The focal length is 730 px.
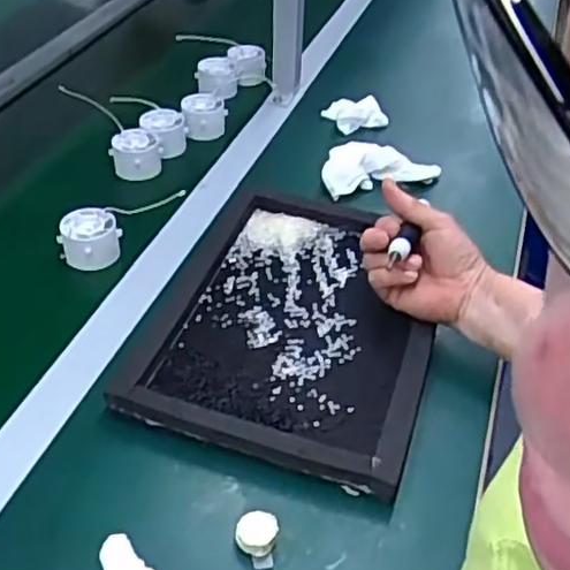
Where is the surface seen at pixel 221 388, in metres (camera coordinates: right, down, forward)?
(-0.048, 0.079, 0.555)

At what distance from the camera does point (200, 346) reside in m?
0.593

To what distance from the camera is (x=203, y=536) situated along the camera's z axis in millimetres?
482

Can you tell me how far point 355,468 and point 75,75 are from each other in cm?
85.8

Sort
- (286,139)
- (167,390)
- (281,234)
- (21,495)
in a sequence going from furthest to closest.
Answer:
(286,139) → (281,234) → (167,390) → (21,495)

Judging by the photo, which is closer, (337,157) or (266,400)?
(266,400)

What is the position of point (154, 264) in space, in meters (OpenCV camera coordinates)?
(-0.122, -0.019, 0.691)

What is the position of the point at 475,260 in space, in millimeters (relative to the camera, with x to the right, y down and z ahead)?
(153, -19, 591)

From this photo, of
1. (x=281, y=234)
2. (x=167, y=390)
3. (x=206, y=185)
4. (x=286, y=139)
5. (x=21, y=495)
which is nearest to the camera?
(x=21, y=495)

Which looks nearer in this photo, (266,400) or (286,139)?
(266,400)

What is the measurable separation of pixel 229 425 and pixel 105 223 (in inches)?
10.70

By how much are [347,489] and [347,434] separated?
0.040 metres

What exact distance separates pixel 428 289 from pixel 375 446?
0.490 feet

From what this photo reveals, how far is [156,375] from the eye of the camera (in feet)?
1.818

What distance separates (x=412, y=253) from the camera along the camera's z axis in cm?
60.0

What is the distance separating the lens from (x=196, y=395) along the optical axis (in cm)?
54.4

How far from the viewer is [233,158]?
0.860 metres

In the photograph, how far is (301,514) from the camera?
0.495 m

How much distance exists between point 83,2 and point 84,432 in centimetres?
125.0

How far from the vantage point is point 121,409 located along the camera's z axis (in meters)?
0.536

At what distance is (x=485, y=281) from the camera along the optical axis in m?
0.586

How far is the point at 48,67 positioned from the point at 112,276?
532 mm

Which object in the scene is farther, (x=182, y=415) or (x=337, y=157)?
(x=337, y=157)
